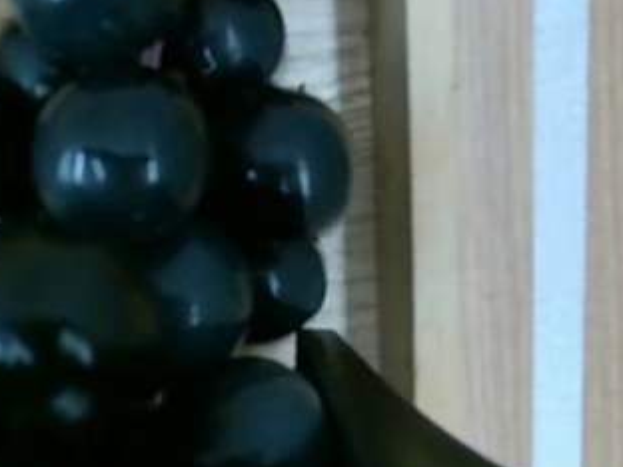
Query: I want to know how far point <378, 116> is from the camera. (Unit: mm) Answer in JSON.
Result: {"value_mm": 133}
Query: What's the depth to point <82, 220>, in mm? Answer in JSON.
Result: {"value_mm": 86}
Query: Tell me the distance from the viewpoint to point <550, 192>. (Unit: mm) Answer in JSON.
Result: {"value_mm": 162}
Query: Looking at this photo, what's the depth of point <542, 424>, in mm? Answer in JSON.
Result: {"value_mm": 178}
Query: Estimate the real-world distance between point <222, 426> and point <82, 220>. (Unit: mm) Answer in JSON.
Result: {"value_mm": 30}
